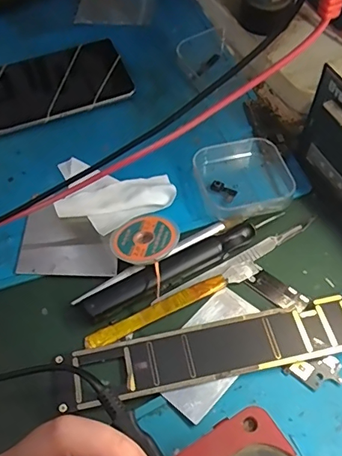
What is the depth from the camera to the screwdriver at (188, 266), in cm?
30.0
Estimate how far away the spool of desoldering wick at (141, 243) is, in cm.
30.4
